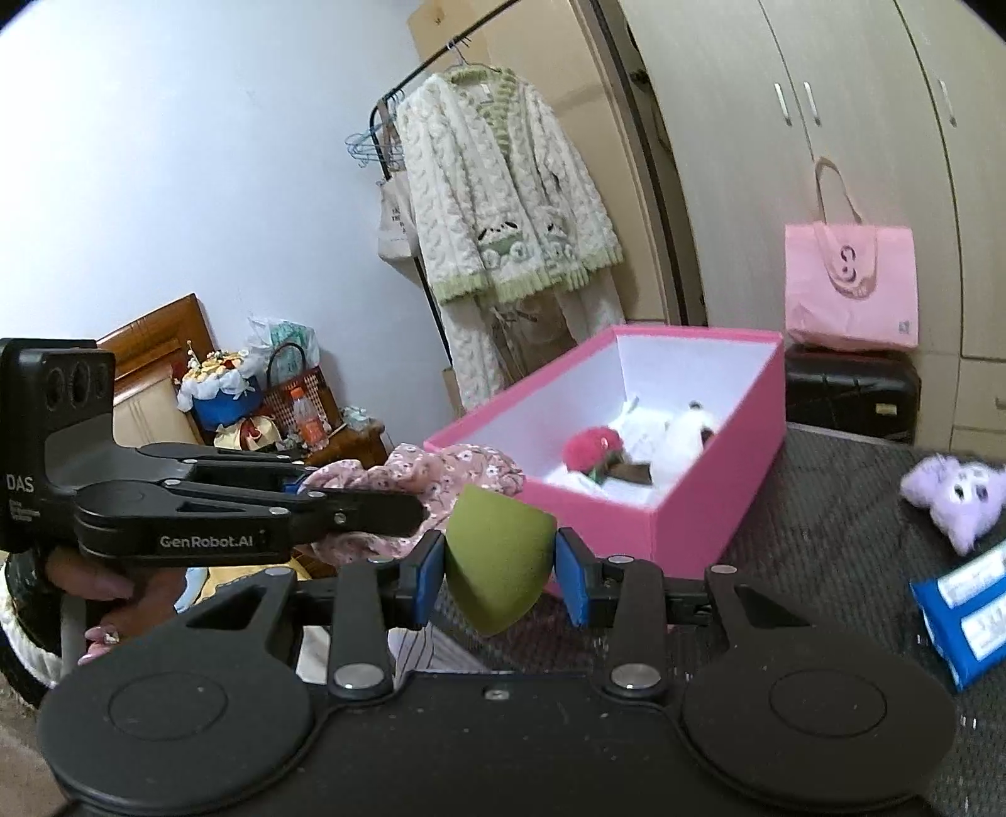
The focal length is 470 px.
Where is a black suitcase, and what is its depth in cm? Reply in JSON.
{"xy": [867, 395], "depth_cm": 71.1}
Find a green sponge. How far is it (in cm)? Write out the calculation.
Location: (501, 543)
Edges: (471, 623), (516, 500)
Size in pixels = √((516 − 471)² + (623 − 500)²) = 131 px
Physical size ≈ 3.9 cm
Distance from the camera = focal length × physical size / size in pixels = 470 × 3.9 / 131 = 14.0 cm
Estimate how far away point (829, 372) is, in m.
0.778
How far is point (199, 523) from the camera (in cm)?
13.2
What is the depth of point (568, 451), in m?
0.440
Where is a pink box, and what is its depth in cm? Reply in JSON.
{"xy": [731, 370], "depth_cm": 42.9}
